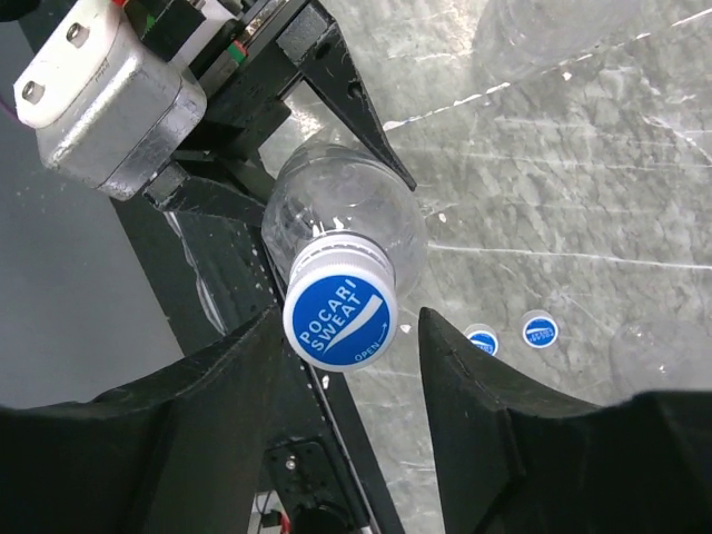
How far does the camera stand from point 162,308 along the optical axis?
1.403 feet

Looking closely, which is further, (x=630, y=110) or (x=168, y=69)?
(x=630, y=110)

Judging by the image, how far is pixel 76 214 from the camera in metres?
0.416

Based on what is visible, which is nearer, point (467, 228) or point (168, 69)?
point (168, 69)

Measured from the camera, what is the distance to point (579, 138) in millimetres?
339

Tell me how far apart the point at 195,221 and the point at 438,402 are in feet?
1.133

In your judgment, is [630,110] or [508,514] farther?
[630,110]

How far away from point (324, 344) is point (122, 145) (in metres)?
0.075

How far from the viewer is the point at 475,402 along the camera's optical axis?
0.248 feet

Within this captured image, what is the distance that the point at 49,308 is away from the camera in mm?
450

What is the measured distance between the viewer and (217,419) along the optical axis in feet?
0.293

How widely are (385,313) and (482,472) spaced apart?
4.6 cm

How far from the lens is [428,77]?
1.128 ft

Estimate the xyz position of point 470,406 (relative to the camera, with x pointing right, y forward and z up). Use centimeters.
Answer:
(1.9, 7.9, -2.6)

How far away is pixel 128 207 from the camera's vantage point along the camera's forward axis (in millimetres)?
405

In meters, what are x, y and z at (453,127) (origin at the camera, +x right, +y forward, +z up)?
(0.072, 0.351, 0.110)

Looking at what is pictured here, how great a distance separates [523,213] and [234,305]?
27.4cm
